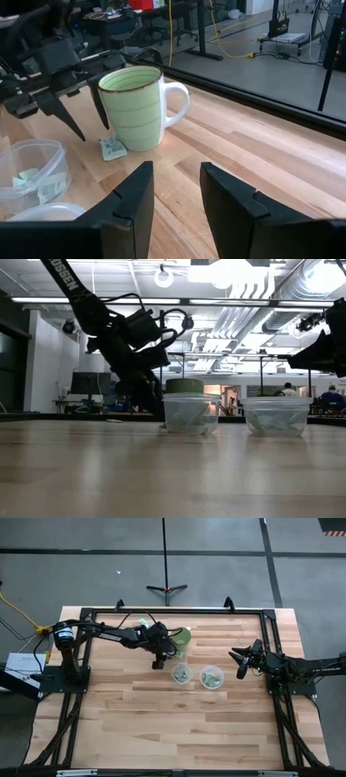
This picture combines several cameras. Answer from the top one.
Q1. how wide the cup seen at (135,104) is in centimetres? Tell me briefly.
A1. Maybe 11.3 centimetres.

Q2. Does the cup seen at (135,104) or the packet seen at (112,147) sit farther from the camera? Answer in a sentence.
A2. The packet, it's more distant.

